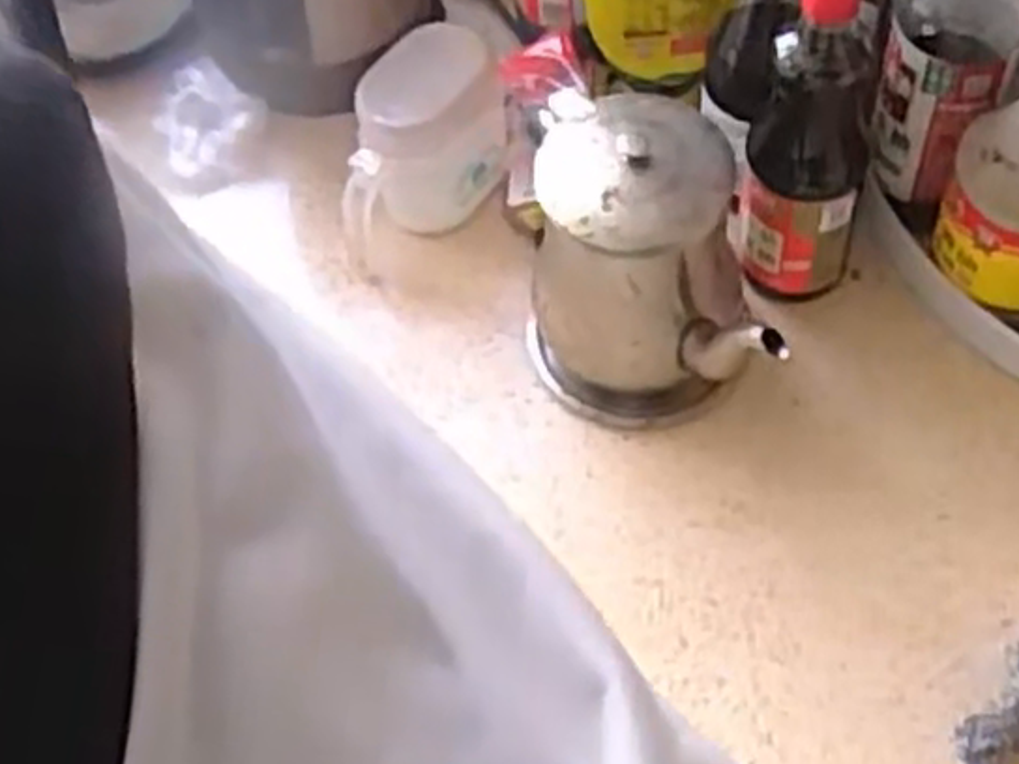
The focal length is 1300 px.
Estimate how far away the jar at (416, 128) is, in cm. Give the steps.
Endpoints: (428, 23), (428, 236)
Physical size ≈ 13.2 cm
Size in pixels = 236 - 23 = 213 px
Distance from the camera = focal length · physical size / size in pixels = 1300 · 13.2 / 213 = 80.6 cm
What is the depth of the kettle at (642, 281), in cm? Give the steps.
Endpoints: (635, 91), (635, 429)
Physical size ≈ 18.6 cm
Size in pixels = 429 - 91 = 338 px
Distance from the camera = focal length · physical size / size in pixels = 1300 · 18.6 / 338 = 71.5 cm
